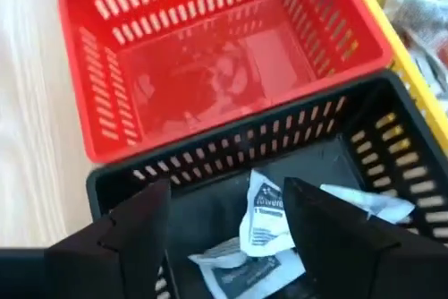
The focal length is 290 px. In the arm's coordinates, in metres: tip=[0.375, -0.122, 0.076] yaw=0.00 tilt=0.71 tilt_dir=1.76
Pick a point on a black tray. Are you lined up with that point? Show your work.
Black tray: pixel (206, 170)
Where the gripper would land, going straight down: (233, 209)
Gap right in the image: about -0.015 m
Gap up in the image: about 0.021 m
Image right, in the arm's axes = (cos(yaw), sin(yaw)) = (cos(0.00), sin(0.00)) = (1.000, 0.000)
Image up, in the arm's axes = (-sin(yaw), cos(yaw)) = (0.000, 1.000)
Move = gap right * image right + gap up * image up = -0.015 * (1.000, 0.000) + 0.021 * (0.000, 1.000) = (-0.015, 0.021) m
Target = tip + move = (0.375, -0.122) + (-0.015, 0.021) = (0.360, -0.101) m
Length of the move = sqrt((-0.015)^2 + 0.021^2) = 0.026 m
Lined up (within 0.02 m)? 0.026 >= 0.02, so no
